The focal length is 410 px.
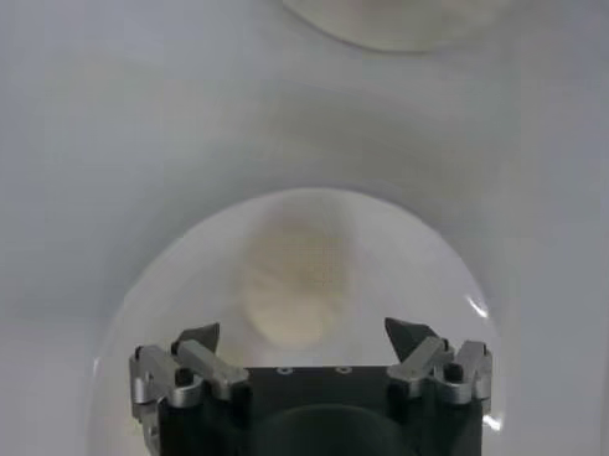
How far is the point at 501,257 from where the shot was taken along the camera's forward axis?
0.387 m

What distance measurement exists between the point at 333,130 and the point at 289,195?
0.243ft

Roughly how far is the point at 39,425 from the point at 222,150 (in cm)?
22.3

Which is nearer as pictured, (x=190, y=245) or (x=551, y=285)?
(x=190, y=245)

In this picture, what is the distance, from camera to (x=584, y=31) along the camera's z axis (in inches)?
16.67

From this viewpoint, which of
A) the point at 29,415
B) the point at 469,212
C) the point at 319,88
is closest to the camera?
the point at 29,415

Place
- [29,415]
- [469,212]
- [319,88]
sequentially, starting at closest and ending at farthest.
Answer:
[29,415]
[319,88]
[469,212]

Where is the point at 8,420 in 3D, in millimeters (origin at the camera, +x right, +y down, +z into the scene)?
(-191, 124, 253)

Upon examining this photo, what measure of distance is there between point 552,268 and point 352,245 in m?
0.222

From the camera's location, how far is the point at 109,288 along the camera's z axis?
275mm

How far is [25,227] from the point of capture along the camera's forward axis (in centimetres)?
26.0

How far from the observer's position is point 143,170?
286 mm

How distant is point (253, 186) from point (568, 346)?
1.139 feet

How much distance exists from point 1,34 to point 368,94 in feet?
0.875

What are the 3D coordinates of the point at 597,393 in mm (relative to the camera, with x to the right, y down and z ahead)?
(294, 167, 422)

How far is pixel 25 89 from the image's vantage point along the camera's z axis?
26.4 cm

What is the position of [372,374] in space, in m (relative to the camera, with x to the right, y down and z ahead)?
(0.027, 0.058, 0.163)

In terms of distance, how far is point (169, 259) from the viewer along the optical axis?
0.899 feet

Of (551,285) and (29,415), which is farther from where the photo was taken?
(551,285)

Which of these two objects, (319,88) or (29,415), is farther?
(319,88)

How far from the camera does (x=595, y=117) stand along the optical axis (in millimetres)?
428

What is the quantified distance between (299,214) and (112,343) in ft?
0.509

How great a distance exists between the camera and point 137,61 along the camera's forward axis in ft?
0.943
